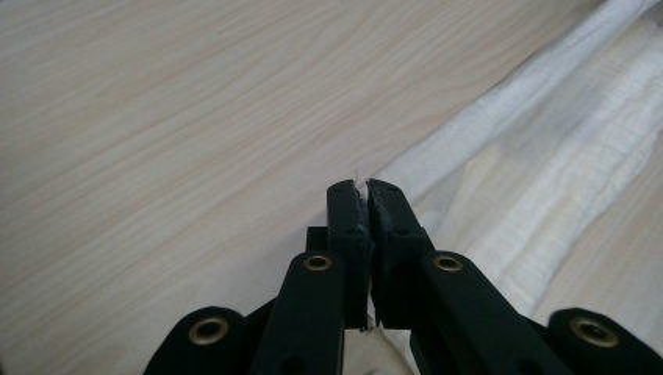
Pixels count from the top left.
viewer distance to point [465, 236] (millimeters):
173
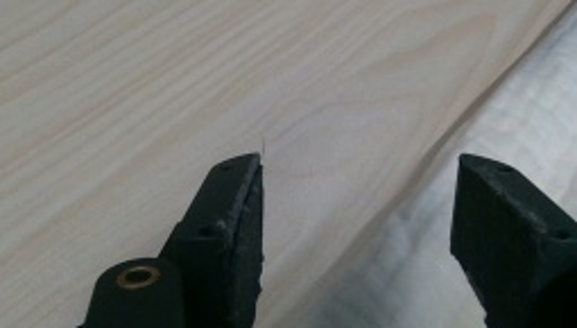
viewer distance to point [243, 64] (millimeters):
194
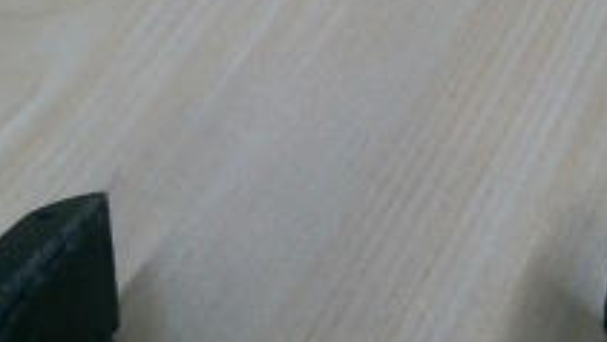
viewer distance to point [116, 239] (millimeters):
110
